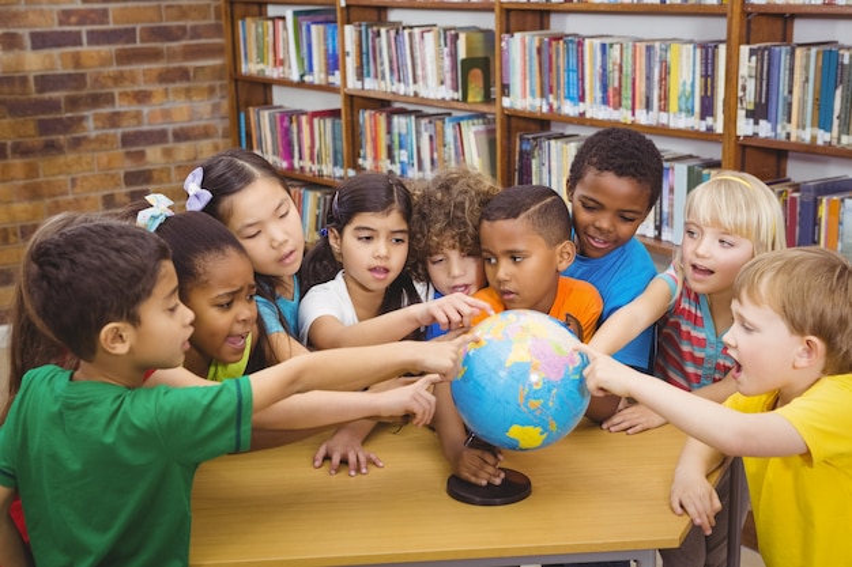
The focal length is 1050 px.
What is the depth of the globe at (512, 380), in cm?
207.8
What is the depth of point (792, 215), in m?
4.023
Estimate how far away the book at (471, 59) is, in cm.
524.2
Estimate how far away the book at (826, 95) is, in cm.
382.1
